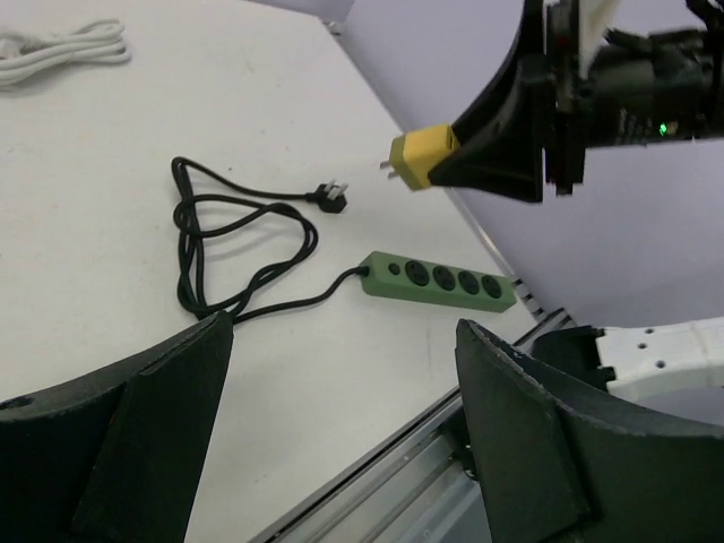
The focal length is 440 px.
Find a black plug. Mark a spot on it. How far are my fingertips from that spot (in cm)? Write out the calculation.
Where the fingertips would meet: pixel (342, 327), depth ≈ 14.9 cm
Black plug: pixel (330, 198), depth ≈ 55.5 cm
Ahead = object depth − fingertip depth = 55.5 − 14.9 = 40.6 cm
Right of the fingertips ≈ -3.1 cm
Down from the fingertips ≈ -11.3 cm
Distance = √(ahead² + right² + down²) = √(40.6² + (-3.1)² + (-11.3)²) = 42.3 cm
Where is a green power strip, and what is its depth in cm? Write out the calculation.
Location: (401, 277)
Edge pixels: (435, 303), (441, 265)
Span in the image = √((441 − 435)² + (303 − 265)²) = 38 px
Actual span ≈ 5.0 cm
Distance = focal length × actual span / span in the image = 440 × 5.0 / 38 = 57.9 cm
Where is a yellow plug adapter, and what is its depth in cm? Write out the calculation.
Location: (419, 152)
Edge pixels: (401, 178), (438, 125)
Span in the image = √((438 − 401)² + (178 − 125)²) = 65 px
Actual span ≈ 4.5 cm
Distance = focal length × actual span / span in the image = 440 × 4.5 / 65 = 30.5 cm
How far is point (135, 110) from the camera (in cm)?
48.7
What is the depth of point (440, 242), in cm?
66.7
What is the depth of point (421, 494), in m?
0.423
